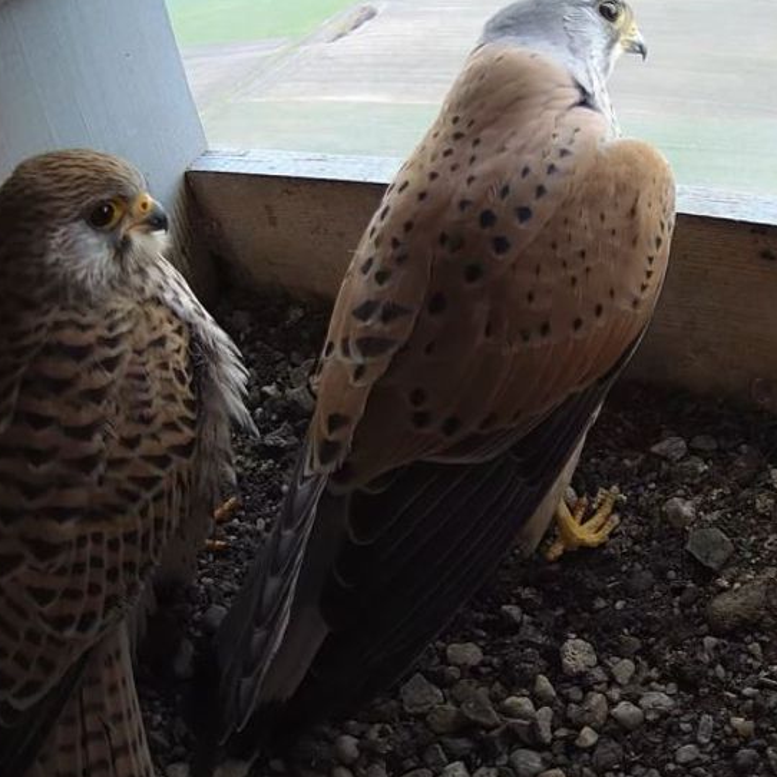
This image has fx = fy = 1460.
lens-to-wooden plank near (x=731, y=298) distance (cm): 64
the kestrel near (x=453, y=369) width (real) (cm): 10
